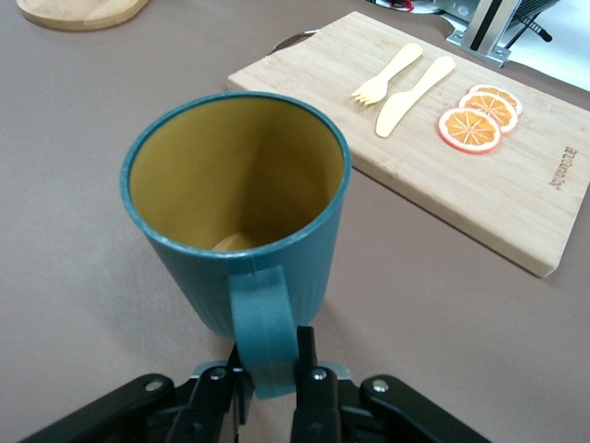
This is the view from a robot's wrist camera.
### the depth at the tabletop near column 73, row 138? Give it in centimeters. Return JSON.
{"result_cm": 31.1}

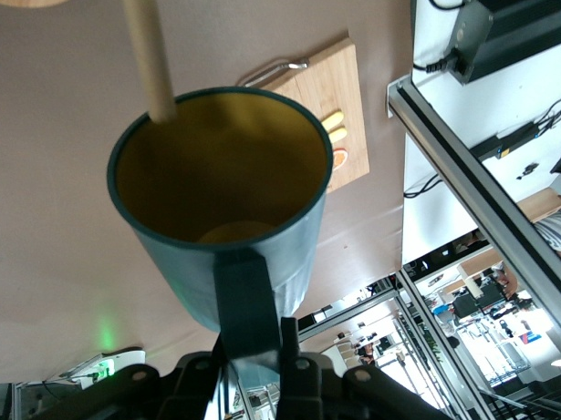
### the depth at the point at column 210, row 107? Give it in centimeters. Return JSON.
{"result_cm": 15.5}

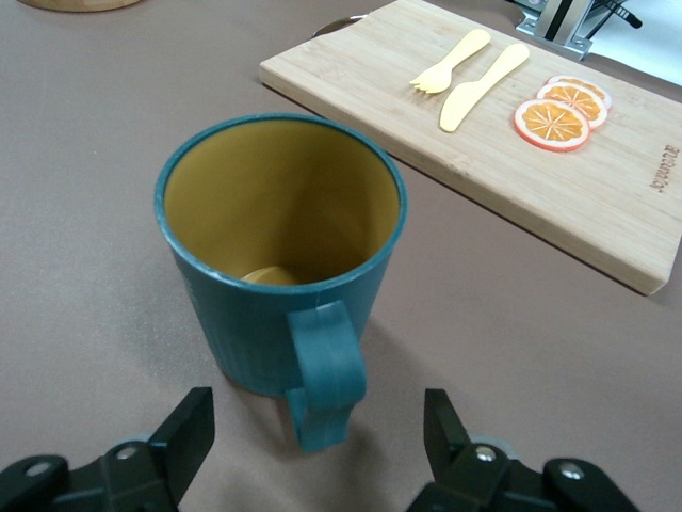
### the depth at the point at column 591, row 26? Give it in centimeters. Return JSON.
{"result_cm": 49.4}

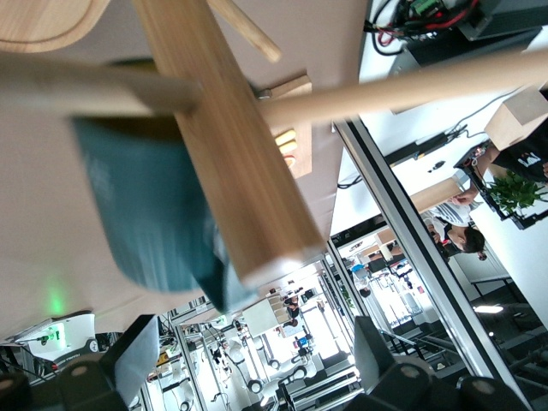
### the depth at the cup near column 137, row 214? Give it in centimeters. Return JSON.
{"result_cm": 11.8}

